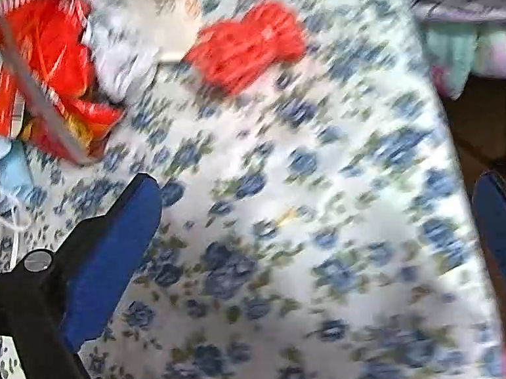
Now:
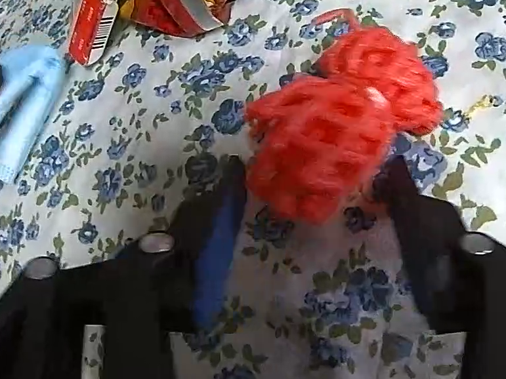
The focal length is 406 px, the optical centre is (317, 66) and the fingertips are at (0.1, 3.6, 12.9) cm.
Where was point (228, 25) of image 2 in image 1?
[103, 155]
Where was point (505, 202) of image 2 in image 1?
[306, 294]
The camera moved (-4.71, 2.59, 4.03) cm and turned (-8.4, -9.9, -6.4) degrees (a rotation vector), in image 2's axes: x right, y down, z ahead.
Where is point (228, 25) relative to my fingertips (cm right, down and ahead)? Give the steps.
Match in image 1: (103, 155)
Lens distortion: too large to triangulate
Depth by eye ≈ 19.2 cm
Right of the camera = (x - centre x) × depth / focal length = (228 - 317) × 19.2 / 406 = -4.2 cm
Down from the camera = (y - centre y) × depth / focal length = (25 - 66) × 19.2 / 406 = -1.9 cm
Offset = (right, down, depth) - fingertips = (-4.2, -1.9, 19.2) - (0.1, 3.6, 12.9) = (-4.3, -5.5, 6.3) cm
Between the fingers? no
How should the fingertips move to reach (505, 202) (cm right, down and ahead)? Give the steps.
Match in image 1: (306, 294)
Lens distortion: too large to triangulate
Depth by eye ≈ 11.4 cm
Right of the camera ≈ 5.9 cm
Down from the camera ≈ 4.3 cm
Offset = (right, down, depth) - fingertips = (5.9, 4.3, 11.4) - (0.1, 3.6, 12.9) = (5.8, 0.7, -1.5) cm
Between the fingers? no
